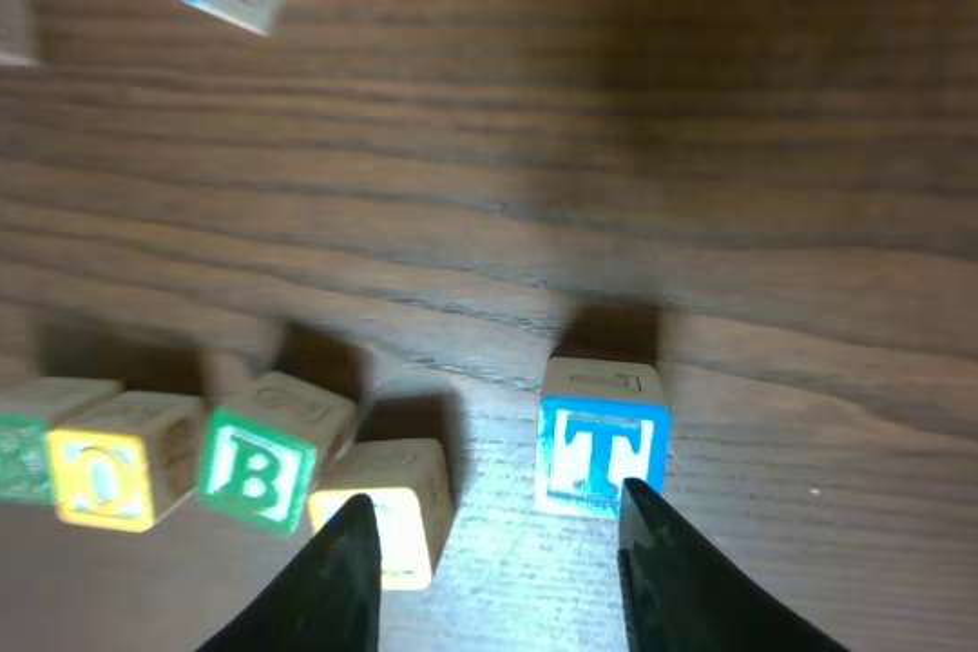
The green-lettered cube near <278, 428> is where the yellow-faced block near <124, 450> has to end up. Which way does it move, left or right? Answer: right
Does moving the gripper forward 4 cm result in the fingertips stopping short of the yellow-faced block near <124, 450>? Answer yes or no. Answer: yes
